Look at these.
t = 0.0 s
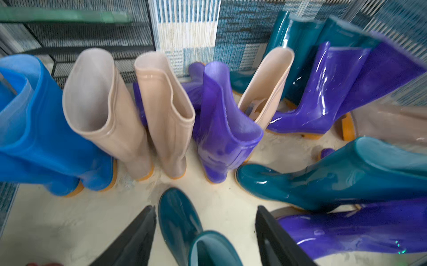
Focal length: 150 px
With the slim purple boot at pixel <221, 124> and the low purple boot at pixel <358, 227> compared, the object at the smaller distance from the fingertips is the slim purple boot.
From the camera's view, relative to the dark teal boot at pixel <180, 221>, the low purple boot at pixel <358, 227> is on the right.
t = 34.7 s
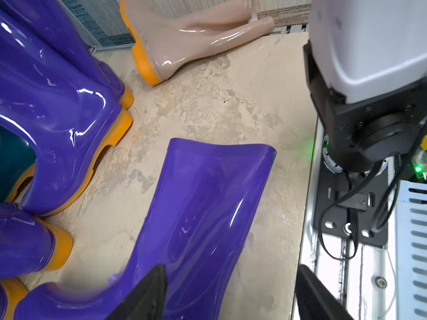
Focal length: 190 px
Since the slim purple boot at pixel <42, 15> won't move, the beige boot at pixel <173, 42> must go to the left in the image to meet it.
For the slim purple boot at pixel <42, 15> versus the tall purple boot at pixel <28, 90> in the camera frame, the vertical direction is up.
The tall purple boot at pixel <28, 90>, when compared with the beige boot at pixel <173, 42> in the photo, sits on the left.
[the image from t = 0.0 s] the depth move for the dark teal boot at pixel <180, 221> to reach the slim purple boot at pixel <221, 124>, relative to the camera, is closer
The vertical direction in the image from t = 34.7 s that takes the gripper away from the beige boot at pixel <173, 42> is down.
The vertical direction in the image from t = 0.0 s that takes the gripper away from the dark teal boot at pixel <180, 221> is up.
